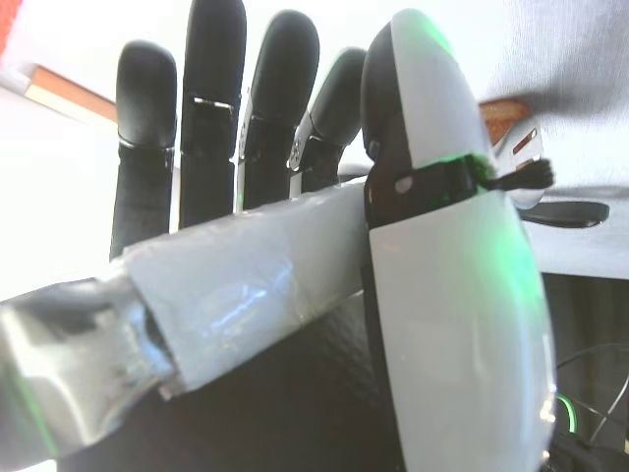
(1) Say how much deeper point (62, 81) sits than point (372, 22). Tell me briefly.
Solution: 2.7 in.
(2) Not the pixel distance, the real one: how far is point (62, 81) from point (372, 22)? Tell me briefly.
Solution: My estimate is 7.9 in.
